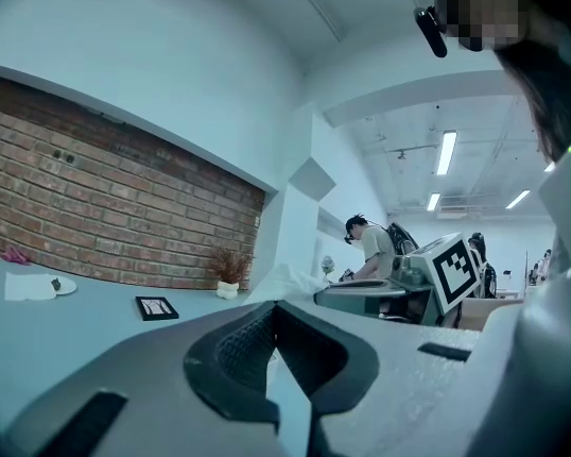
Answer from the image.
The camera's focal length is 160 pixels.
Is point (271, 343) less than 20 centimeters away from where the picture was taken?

yes

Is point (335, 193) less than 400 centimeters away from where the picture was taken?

yes

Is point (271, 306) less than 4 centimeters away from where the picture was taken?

no

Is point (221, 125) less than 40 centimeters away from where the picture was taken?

no

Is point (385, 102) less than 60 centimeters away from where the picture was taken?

no

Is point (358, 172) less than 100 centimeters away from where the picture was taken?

no

